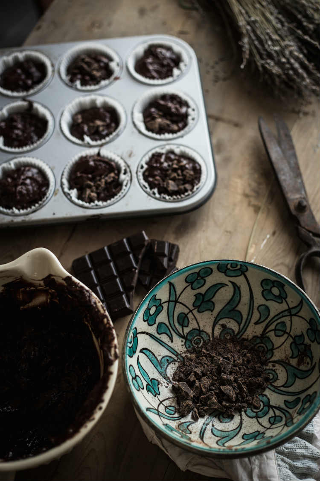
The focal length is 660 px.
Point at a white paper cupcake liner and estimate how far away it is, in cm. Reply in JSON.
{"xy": [96, 203], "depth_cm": 66.7}
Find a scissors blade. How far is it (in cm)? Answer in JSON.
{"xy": [289, 151], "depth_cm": 69.0}
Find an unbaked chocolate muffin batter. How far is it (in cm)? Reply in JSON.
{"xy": [172, 173], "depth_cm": 68.1}
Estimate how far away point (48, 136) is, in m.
0.709
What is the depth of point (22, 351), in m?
0.560
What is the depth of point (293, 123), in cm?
73.7
